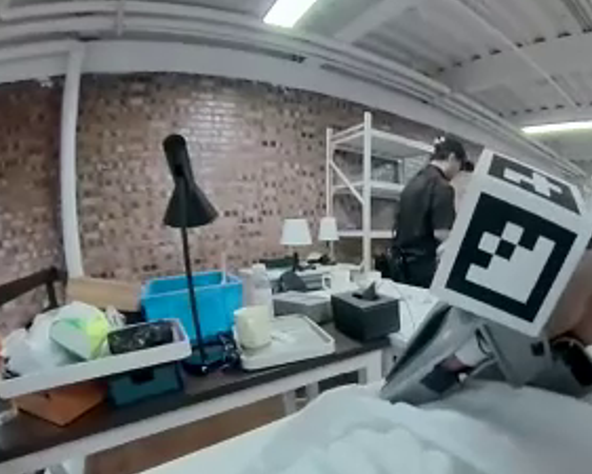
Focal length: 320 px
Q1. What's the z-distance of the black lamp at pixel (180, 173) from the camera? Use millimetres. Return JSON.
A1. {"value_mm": 727}

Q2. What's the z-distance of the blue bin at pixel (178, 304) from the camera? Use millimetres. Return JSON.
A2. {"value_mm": 952}

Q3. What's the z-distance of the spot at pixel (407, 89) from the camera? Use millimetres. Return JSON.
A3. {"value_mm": 3411}

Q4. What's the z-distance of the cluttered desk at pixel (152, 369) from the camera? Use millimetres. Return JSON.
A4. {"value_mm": 617}

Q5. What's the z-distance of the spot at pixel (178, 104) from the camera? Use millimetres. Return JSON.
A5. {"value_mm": 2769}

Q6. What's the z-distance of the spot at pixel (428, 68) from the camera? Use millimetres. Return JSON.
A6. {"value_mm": 3580}

